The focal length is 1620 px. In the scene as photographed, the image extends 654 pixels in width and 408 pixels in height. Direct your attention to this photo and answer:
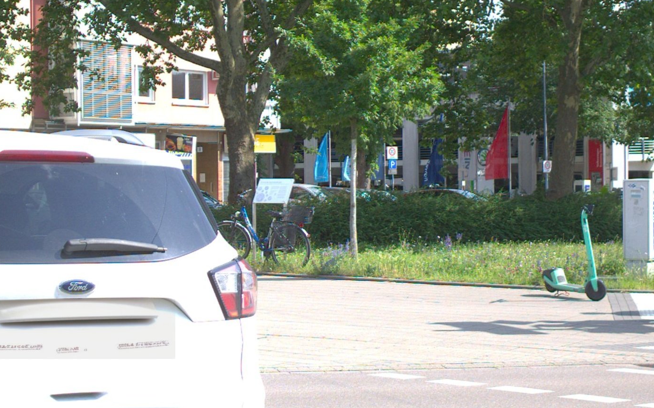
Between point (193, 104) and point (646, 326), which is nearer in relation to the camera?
point (646, 326)

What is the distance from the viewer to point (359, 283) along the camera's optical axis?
72.1 ft

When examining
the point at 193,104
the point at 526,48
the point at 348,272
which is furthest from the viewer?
the point at 193,104

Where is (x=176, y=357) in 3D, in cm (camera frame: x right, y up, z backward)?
(-51, -52, -546)

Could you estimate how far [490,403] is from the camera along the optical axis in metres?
11.3

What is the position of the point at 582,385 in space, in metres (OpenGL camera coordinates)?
(1.97, -1.39, -12.50)

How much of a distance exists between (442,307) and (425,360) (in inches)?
186

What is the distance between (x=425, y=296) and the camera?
19973mm

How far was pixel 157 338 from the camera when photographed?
17.5 ft

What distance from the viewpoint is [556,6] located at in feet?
132

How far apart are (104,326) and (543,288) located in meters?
16.5

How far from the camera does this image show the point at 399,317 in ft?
58.8

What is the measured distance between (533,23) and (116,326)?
39.6m

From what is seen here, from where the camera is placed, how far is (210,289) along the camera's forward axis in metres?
5.92

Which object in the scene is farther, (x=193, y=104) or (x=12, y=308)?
(x=193, y=104)

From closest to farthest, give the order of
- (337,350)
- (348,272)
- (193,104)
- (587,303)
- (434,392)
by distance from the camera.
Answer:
1. (434,392)
2. (337,350)
3. (587,303)
4. (348,272)
5. (193,104)

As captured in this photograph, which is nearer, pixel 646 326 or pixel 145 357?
pixel 145 357

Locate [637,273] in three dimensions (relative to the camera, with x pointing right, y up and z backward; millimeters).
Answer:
(4078, -906, -21357)

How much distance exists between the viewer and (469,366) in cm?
1398

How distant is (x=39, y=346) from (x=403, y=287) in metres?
16.3

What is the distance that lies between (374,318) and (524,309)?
6.29ft

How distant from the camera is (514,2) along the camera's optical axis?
141 ft

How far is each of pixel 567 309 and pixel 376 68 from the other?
298 inches
